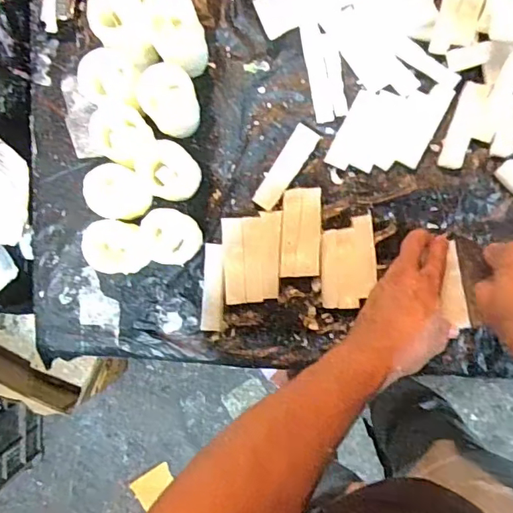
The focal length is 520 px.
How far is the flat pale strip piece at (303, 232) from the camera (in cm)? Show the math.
Edges: (303, 187), (299, 277)
Real size ≈ 9.9 cm
Size in the image = √((303 − 299)² + (277 − 187)²) = 90 px
Depth = focal length × real size / size in the image = 520 × 9.9 / 90 = 57.2 cm
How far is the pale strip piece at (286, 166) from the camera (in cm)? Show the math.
Edges: (311, 129), (260, 206)
Real size ≈ 10.4 cm
Size in the image = √((311 − 260)² + (206 − 129)²) = 92 px
Depth = focal length × real size / size in the image = 520 × 10.4 / 92 = 58.8 cm
